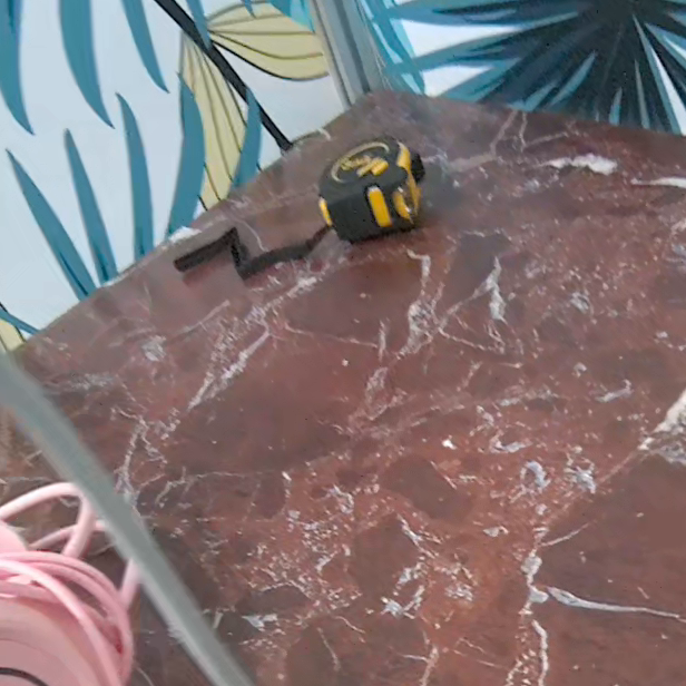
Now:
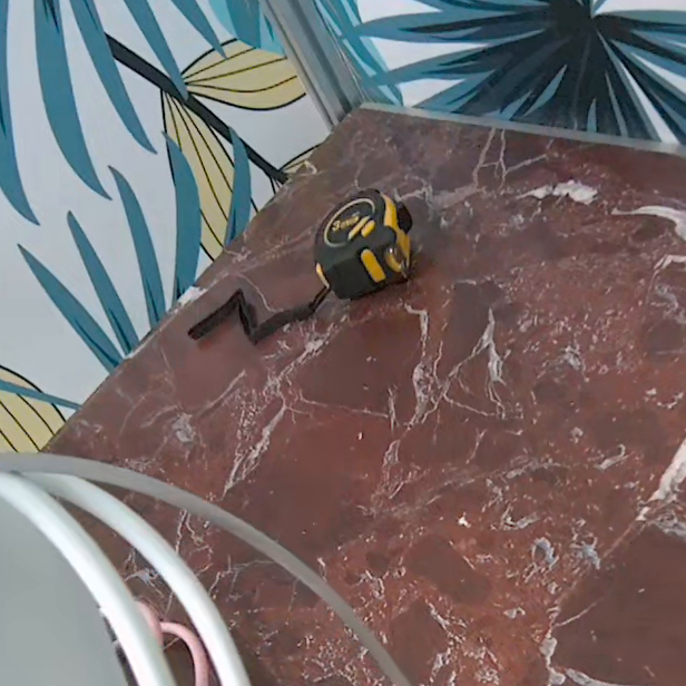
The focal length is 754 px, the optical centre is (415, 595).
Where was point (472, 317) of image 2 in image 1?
[477, 264]
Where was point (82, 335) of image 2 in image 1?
[60, 260]
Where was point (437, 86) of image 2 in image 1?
[461, 74]
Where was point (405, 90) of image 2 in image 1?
[429, 79]
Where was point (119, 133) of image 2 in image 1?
[133, 62]
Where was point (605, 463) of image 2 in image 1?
[607, 396]
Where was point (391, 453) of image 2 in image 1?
[376, 379]
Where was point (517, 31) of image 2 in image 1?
[551, 14]
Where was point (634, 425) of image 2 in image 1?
[641, 363]
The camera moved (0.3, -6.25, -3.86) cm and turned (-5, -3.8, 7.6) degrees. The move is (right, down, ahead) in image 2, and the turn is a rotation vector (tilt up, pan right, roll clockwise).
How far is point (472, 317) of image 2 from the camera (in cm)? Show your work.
Same point in image 1: (477, 264)
Lens distortion: small, but non-square pixels can throw off triangulation
Depth: about 44.1 cm
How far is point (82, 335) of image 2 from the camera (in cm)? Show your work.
Same point in image 1: (60, 260)
Lens distortion: small, but non-square pixels can throw off triangulation
Depth: about 66.6 cm
